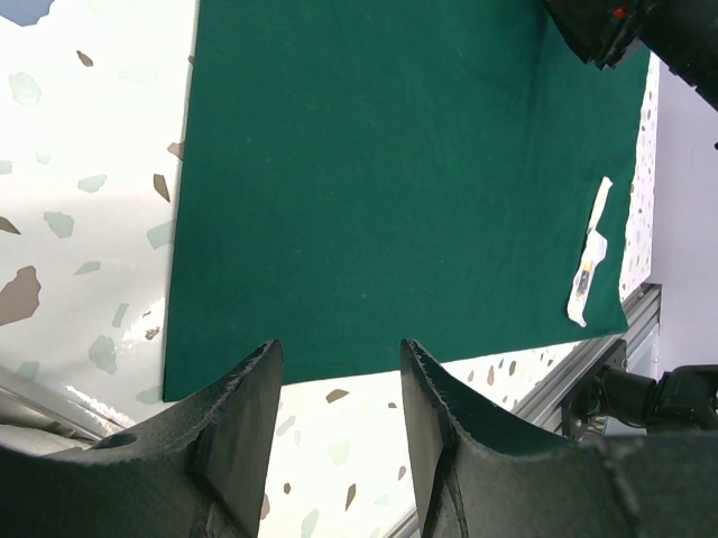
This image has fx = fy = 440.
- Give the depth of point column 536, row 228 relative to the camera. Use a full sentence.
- The range from the camera to point column 536, row 228 is 42 centimetres.
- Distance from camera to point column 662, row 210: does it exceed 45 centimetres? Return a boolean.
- True
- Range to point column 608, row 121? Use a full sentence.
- From the lens, point column 608, row 121 is about 52 centimetres away.
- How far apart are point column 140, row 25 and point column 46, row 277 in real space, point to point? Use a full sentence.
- The distance separating point column 140, row 25 and point column 46, row 277 is roughly 11 centimetres.
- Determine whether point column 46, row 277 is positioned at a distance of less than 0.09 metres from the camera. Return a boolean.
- False
